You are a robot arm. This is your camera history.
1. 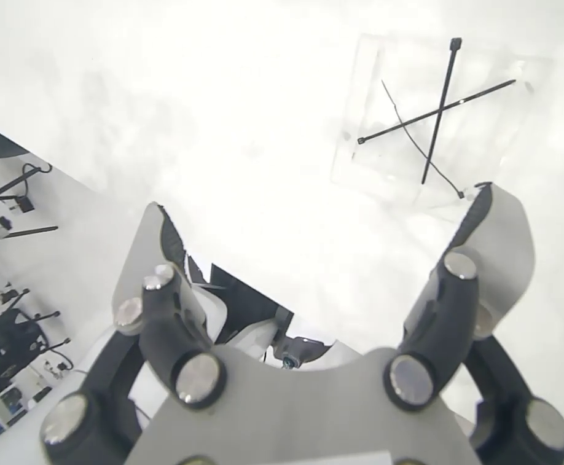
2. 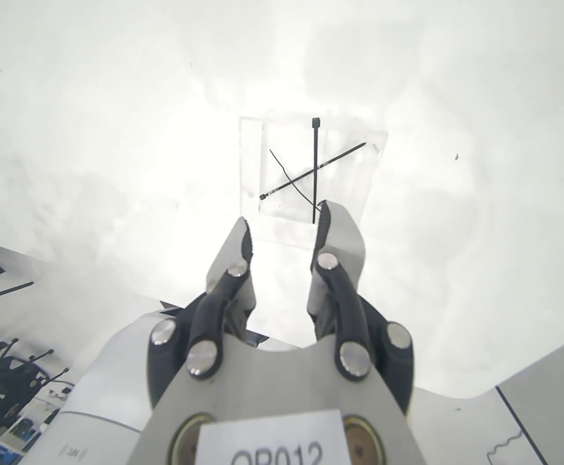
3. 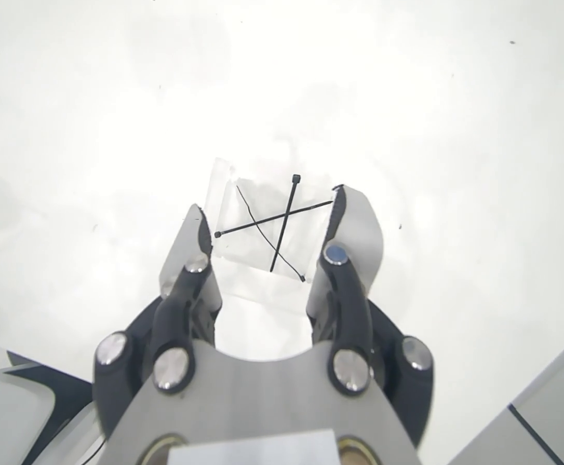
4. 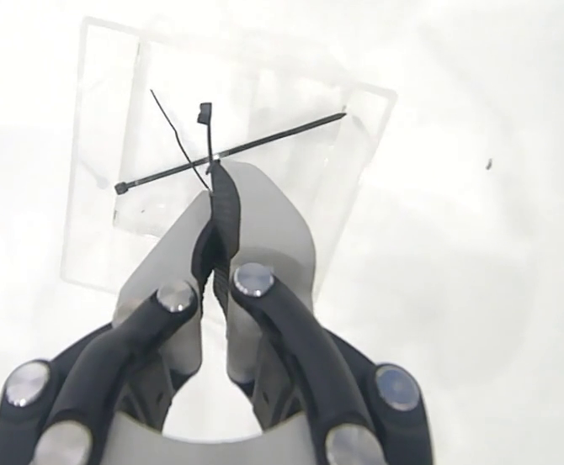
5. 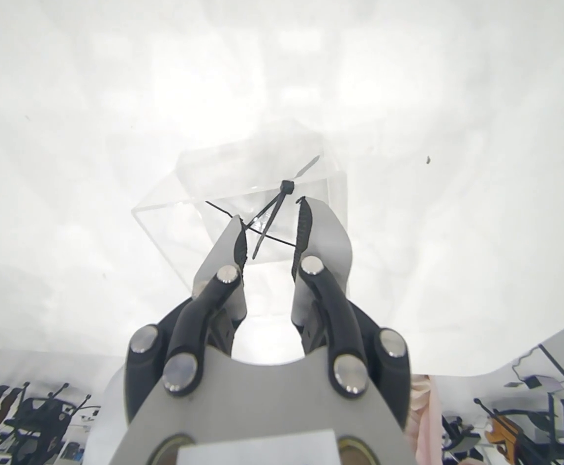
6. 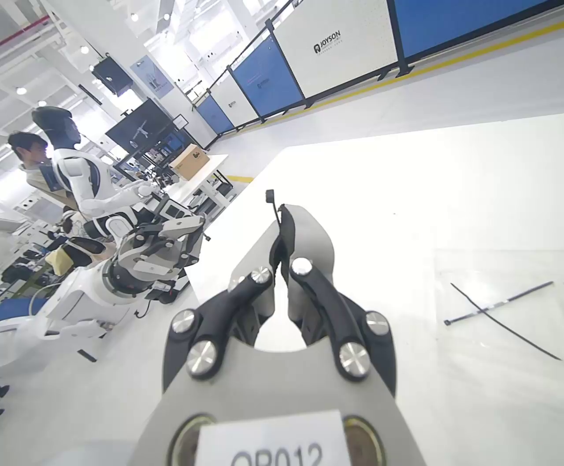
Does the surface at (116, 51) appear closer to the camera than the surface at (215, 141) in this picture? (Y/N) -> Y
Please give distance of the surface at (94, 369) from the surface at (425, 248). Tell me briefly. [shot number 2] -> Straight line: 24.0 inches.
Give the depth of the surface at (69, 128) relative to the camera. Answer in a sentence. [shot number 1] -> It's about 15.9 inches away.
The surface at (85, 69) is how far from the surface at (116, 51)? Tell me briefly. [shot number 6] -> 38.7 inches or so.
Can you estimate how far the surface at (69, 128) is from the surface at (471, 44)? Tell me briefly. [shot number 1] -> Best guess: 18.9 inches.
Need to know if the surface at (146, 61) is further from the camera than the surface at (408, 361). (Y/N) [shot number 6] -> Y
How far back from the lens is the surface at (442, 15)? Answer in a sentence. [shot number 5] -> It's about 3.0 inches away.
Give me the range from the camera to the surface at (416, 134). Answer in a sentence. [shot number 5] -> The depth is 4.1 inches.
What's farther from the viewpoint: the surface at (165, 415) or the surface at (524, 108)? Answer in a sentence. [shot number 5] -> The surface at (524, 108) sits farther back.
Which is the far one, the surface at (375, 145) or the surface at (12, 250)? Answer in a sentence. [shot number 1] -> My answer is the surface at (12, 250).
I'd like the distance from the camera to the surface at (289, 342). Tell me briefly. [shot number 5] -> Approximately 10.5 inches.
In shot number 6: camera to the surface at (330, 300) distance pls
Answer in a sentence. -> It's 2.8 inches away.
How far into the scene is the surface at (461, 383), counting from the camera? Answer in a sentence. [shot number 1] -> I'd say 9.8 inches.
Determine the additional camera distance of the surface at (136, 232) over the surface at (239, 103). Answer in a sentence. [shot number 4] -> The surface at (136, 232) sits 1.1 inches further back.
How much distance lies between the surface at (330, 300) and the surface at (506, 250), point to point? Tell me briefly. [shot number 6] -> Looks like 10.9 inches.
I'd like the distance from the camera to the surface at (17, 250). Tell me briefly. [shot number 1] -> Roughly 106.5 inches.
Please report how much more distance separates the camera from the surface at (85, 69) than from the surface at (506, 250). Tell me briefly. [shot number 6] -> by 118.8 inches
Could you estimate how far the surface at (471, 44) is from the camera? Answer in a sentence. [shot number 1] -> The surface at (471, 44) sits about 5.1 inches away.
